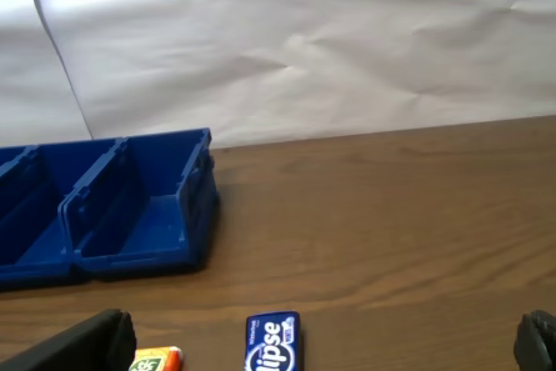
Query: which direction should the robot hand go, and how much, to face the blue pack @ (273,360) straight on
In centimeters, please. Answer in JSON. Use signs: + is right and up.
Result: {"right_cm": -3.9, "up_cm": -15.0}
